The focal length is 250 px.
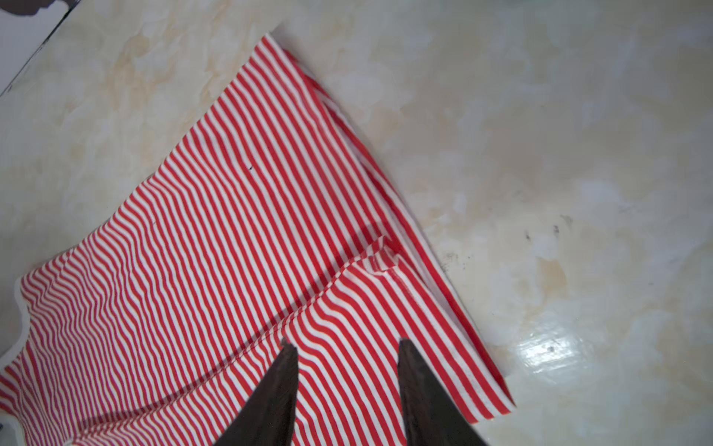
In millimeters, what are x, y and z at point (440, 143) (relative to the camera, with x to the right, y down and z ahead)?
(63, -44, 168)

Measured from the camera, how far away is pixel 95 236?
270mm

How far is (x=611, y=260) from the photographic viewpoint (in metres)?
0.140

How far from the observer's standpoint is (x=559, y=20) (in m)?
0.148

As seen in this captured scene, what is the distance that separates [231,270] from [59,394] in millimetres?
287

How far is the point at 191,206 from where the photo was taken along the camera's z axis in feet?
0.763

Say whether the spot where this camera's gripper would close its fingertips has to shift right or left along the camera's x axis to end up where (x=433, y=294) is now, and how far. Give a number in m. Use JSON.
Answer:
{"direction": "right", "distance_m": 0.058}

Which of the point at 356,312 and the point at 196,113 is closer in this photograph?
the point at 356,312

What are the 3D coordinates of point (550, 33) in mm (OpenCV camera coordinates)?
(122, -101, 149)

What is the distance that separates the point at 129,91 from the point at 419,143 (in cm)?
29.8

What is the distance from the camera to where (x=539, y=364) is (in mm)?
150

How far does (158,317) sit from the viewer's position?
243 mm

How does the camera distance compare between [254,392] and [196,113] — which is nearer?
[254,392]

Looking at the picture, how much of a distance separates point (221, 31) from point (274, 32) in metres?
0.056

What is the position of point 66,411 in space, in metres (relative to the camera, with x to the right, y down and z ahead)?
(-0.322, 0.214, 0.286)

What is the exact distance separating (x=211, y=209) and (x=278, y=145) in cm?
8.5

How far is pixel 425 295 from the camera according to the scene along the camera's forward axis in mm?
165

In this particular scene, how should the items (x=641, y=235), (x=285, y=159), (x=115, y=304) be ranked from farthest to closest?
(x=115, y=304), (x=285, y=159), (x=641, y=235)

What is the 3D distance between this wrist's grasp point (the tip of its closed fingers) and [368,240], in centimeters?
9.5

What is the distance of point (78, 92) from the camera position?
28.4cm

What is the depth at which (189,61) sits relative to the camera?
234 mm

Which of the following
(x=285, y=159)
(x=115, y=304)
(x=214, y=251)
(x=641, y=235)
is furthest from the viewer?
(x=115, y=304)

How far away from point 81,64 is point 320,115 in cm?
30.8

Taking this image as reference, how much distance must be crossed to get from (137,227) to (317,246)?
200mm

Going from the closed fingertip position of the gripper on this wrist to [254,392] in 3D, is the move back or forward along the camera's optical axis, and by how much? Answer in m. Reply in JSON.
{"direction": "back", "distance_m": 0.024}

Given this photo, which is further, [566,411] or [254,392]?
[566,411]

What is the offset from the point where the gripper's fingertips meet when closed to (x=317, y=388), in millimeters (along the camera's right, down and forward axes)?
(-22, 77, 99)
